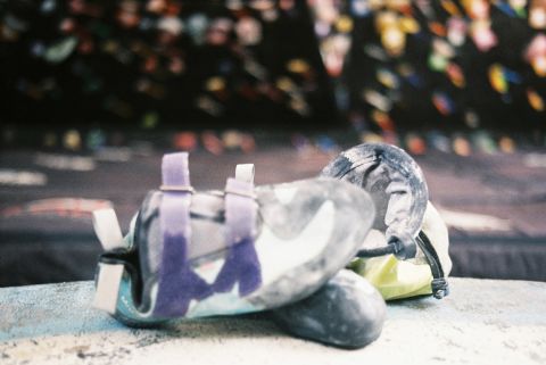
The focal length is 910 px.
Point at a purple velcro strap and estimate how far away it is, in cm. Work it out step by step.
Location: (176, 242)
Edge pixels: (175, 154), (178, 316)
Size in the image = sqrt((178 - 175)**2 + (316 - 154)**2) = 162 px
Physical size ~ 13.0 cm
Depth = focal length * physical size / size in the image = 910 * 13.0 / 162 = 73.0 cm
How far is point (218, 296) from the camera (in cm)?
72.9
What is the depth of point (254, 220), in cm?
72.8
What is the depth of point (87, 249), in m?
0.973
